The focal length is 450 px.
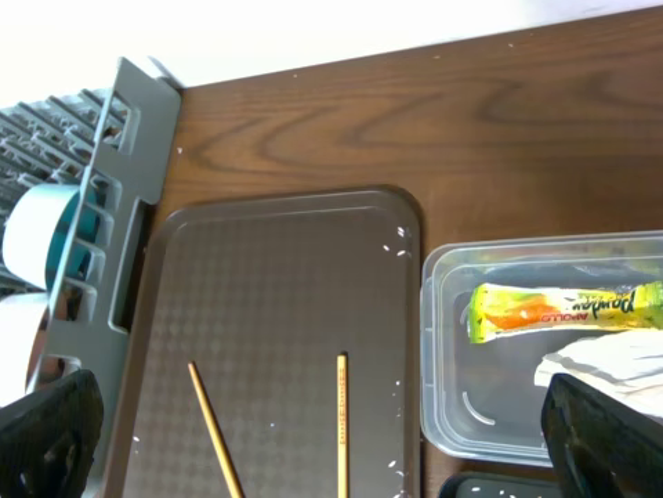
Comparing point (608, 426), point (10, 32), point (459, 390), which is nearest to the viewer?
point (608, 426)

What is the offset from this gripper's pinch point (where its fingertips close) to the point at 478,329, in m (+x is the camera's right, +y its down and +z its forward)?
(0.118, 0.029, 0.259)

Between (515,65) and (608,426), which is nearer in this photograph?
(608,426)

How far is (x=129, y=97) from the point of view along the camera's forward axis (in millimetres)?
489

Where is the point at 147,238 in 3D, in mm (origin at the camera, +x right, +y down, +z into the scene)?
(-213, -12, 510)

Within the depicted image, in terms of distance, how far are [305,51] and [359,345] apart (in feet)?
1.090

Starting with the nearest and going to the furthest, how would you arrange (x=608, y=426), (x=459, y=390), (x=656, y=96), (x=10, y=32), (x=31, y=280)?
(x=608, y=426) < (x=459, y=390) < (x=656, y=96) < (x=31, y=280) < (x=10, y=32)

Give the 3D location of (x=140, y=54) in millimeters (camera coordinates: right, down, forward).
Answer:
(-229, -232, 524)

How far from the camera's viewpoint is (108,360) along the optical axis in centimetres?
45.1

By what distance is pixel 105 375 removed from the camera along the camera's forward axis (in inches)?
17.57

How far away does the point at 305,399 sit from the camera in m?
0.398

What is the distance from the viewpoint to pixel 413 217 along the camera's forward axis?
42.1 cm

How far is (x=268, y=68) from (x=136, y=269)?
282 millimetres

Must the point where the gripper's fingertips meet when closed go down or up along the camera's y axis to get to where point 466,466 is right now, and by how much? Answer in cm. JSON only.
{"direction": "down", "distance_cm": 13.2}

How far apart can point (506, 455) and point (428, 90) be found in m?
0.343

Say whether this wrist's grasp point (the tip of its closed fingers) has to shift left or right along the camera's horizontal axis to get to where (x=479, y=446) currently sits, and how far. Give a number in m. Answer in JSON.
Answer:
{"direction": "right", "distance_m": 0.116}

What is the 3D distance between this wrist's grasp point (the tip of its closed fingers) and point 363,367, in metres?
0.306

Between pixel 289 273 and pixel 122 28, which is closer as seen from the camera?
pixel 289 273

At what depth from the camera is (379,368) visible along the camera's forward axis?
1.271 feet

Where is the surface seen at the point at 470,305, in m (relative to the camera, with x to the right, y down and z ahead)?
(0.110, 0.044, 0.360)

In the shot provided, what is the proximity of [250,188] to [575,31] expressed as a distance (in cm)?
35.9

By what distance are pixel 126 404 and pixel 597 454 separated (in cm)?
46.8

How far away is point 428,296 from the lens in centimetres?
39.0

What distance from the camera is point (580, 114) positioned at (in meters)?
0.407

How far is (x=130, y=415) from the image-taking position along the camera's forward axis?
44.6cm

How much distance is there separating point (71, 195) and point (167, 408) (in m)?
0.229

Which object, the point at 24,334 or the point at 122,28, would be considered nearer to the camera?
the point at 24,334
